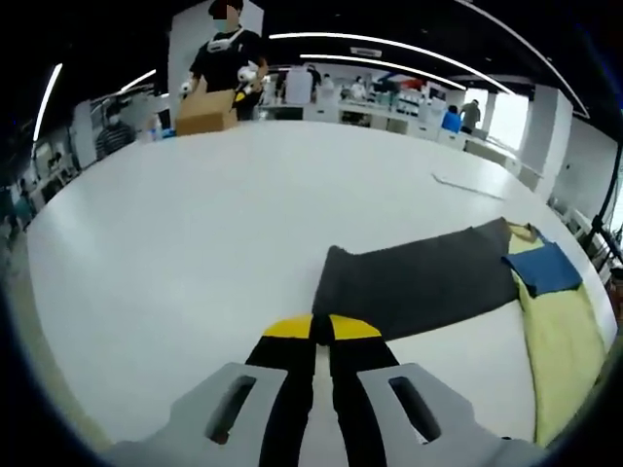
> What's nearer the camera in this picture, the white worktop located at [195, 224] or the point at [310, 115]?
the white worktop located at [195, 224]
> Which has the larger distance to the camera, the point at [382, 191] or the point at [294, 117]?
the point at [294, 117]
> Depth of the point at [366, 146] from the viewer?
around 62.5 centimeters
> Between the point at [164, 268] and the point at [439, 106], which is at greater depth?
the point at [439, 106]
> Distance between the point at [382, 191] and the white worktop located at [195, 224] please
around 31.8 centimeters
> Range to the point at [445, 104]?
around 175.1 centimeters
